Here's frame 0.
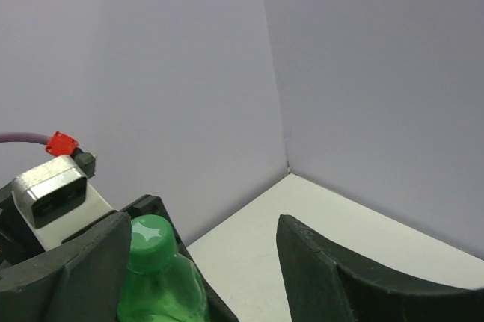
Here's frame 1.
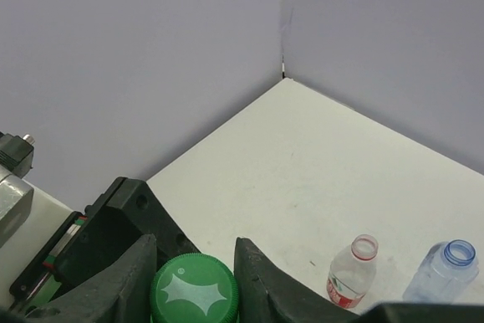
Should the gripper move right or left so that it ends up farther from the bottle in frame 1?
Left.
